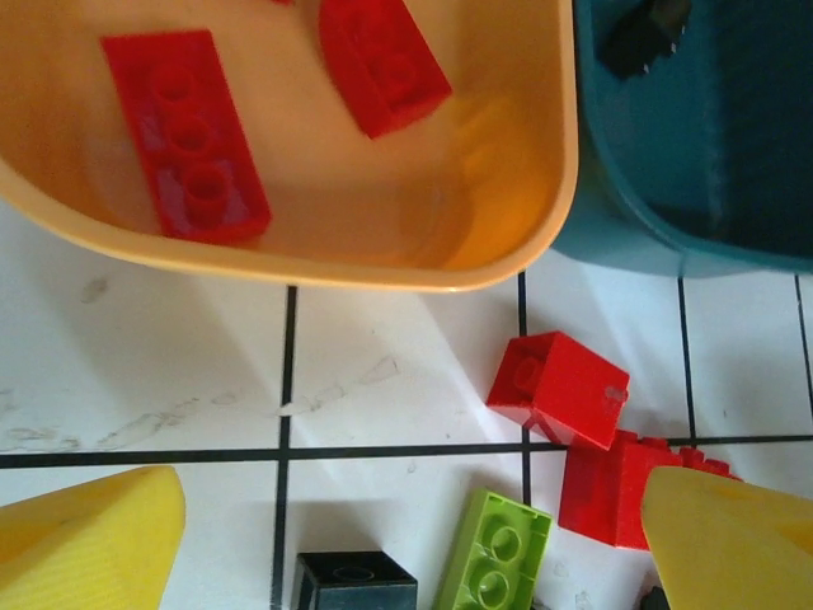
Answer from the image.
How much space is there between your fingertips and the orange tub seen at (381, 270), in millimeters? Estimated at 54 mm.
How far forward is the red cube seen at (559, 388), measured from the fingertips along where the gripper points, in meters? About 0.082 m along the axis.
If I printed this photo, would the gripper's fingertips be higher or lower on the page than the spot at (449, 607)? In the photo, the gripper's fingertips appear higher than the spot at (449, 607).
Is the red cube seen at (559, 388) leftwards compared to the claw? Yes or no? No
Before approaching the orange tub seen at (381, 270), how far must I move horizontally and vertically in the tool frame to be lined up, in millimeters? The gripper should go 7 mm to the left and 25 mm up.
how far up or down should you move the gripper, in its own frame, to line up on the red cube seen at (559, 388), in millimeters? The up/down move of the end effector in its own frame that lines it up with the red cube seen at (559, 388) is 35 mm down.
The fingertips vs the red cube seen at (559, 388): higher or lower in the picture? The fingertips are lower in the picture.
